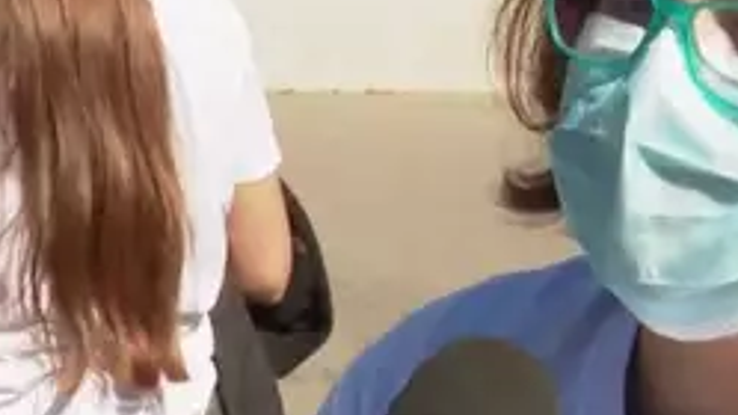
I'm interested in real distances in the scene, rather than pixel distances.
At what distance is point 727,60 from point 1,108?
1.19m

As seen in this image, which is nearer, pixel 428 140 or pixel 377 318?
pixel 377 318

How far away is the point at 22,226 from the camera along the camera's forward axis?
8.07ft

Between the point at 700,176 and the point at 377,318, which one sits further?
the point at 377,318

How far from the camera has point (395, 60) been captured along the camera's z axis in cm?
1208

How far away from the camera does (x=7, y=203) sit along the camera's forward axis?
2.47m

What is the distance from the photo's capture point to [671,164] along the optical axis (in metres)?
1.52

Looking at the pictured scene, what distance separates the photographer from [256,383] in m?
2.90

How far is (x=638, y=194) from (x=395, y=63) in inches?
417

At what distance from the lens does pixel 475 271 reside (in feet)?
26.0

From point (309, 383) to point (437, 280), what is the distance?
1498 millimetres

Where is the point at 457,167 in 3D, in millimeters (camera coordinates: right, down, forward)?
(423, -191, 9950)

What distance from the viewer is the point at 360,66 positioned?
1212 centimetres

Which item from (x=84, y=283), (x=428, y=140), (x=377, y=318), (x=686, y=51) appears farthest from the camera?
(x=428, y=140)

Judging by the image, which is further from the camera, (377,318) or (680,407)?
(377,318)

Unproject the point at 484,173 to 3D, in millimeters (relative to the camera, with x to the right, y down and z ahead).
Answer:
(536, -158, 9687)

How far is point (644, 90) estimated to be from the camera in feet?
4.85

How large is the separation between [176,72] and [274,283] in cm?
41

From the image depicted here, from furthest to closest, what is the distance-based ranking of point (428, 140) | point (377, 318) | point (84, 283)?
point (428, 140), point (377, 318), point (84, 283)

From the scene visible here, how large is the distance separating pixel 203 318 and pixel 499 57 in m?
1.07

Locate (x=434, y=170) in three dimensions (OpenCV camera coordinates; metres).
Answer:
(0.31, -0.18, 9.87)

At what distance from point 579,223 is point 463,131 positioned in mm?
9289

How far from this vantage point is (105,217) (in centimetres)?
248
